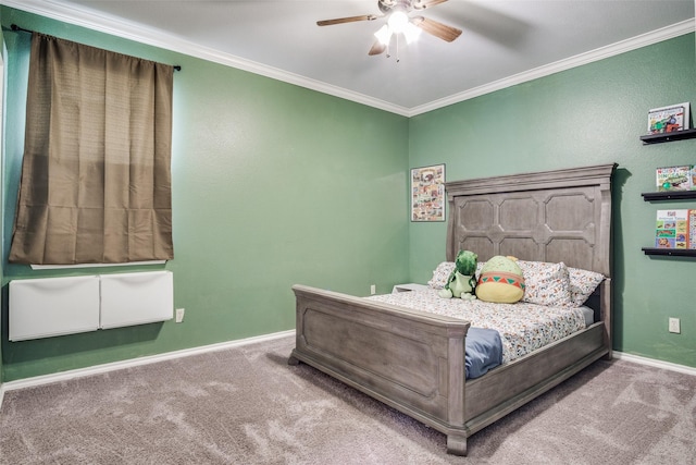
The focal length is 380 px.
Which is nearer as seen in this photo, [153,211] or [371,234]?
[153,211]

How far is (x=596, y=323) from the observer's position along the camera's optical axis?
3.14m

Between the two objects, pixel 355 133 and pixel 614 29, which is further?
pixel 355 133

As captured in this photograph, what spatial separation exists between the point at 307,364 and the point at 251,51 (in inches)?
108

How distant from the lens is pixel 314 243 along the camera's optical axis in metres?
4.16

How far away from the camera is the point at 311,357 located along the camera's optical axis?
2.93 metres

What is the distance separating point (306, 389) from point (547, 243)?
8.47 ft

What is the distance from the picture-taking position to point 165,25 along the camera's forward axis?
118 inches

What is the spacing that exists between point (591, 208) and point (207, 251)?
3.41 metres

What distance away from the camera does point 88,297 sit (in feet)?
9.09

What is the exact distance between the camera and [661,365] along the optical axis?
9.97ft

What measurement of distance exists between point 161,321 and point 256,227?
1169 mm

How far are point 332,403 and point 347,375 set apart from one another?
23 cm

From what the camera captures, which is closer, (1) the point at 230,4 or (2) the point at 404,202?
(1) the point at 230,4

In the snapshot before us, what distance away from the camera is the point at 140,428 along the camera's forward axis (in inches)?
83.7

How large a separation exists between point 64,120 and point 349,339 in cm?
255

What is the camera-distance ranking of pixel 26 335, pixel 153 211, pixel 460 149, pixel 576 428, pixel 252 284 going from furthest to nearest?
pixel 460 149 > pixel 252 284 > pixel 153 211 > pixel 26 335 > pixel 576 428

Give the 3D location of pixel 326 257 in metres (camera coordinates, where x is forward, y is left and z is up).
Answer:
(4.27, 0.24, -0.28)

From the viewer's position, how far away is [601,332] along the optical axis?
318cm

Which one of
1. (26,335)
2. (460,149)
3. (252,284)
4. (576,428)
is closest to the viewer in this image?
(576,428)

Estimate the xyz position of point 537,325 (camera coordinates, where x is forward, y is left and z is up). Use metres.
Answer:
(2.54, -1.27, -0.62)

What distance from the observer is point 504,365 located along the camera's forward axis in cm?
219

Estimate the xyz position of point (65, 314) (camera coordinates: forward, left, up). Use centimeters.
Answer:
(269, 200, -58)
